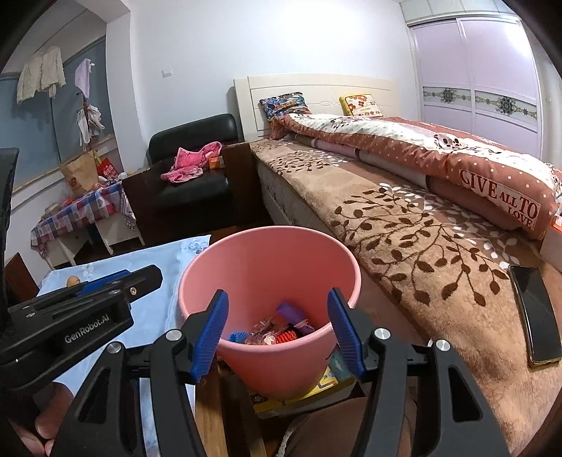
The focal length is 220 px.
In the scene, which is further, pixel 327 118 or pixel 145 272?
pixel 327 118

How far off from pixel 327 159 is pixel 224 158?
0.735 meters

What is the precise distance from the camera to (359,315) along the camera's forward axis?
9.0 centimetres

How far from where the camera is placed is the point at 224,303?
0.376 ft

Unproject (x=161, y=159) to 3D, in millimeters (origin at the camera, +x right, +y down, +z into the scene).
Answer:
(-1000, -677, 1550)

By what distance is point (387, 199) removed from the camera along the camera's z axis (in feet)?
1.348

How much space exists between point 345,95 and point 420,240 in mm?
2060

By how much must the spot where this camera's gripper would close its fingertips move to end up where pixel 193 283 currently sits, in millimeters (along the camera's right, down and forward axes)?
(-116, 23, 142)

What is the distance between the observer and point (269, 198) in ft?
3.866

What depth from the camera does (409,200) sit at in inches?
15.02

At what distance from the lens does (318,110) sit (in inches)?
68.51

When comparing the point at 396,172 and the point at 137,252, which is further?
the point at 396,172

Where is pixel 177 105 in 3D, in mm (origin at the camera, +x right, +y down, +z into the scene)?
(-926, -1220, 1542)

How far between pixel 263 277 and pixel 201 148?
1.579 m

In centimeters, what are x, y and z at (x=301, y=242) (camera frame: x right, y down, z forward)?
(3.5, 0.6, 33.9)

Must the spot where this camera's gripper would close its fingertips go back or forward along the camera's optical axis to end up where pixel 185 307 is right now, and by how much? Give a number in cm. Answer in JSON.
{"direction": "forward", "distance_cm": 8.7}

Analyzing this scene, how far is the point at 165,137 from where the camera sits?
1.525m

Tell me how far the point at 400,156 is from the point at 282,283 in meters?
0.416

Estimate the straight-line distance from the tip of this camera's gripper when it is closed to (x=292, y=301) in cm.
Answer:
28.1

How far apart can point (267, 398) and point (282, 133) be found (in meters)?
1.591

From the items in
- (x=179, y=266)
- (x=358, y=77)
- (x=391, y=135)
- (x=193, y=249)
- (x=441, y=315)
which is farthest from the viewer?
(x=358, y=77)

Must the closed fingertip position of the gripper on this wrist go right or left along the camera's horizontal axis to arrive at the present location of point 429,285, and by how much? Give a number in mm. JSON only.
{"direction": "right", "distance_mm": 188}

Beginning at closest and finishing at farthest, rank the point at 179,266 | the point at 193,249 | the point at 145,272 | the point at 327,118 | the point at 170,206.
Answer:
the point at 145,272 → the point at 179,266 → the point at 193,249 → the point at 327,118 → the point at 170,206

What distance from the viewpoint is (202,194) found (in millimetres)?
1300

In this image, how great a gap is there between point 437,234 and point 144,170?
158.4 centimetres

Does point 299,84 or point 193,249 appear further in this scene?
point 299,84

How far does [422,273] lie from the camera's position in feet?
0.778
